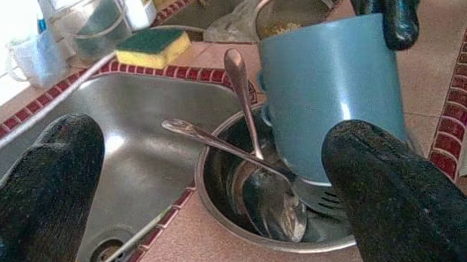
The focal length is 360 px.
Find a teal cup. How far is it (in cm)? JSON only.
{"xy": [329, 74], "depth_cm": 19.7}
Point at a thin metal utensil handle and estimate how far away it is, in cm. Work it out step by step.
Position in the image: (180, 127)
Endpoints: (166, 120), (294, 178)
Span in pixels = √((294 − 166)² + (178 − 120)²) = 141 px
Actual span ≈ 11.1 cm
Depth = focal length × actual span ÷ span in pixels = 360 × 11.1 ÷ 141 = 28.3 cm
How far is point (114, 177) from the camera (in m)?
0.563
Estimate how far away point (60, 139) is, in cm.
8.3
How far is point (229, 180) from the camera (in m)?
0.266
